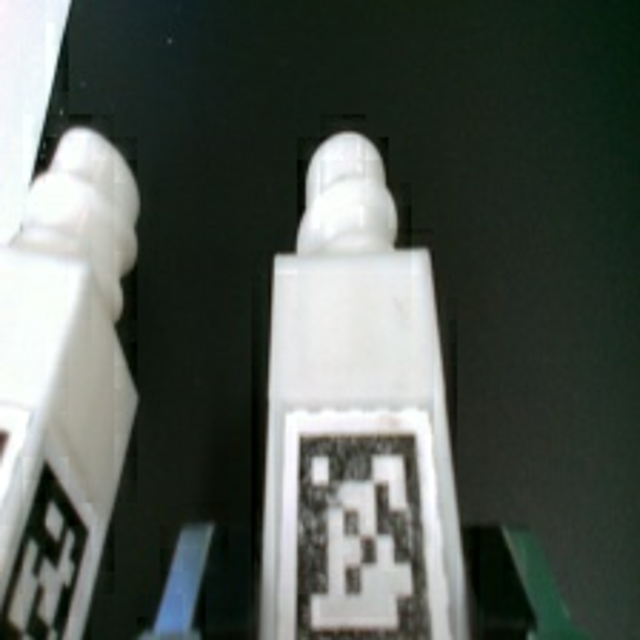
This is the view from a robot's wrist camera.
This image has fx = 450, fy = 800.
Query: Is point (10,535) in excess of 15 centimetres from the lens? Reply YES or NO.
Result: NO
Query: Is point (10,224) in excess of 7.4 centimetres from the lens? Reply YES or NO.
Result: YES
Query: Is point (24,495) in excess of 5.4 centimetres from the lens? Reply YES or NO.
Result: YES
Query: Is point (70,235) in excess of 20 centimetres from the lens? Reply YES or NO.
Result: NO
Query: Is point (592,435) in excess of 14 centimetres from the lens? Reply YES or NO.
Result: NO
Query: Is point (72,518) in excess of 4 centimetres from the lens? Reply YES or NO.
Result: YES
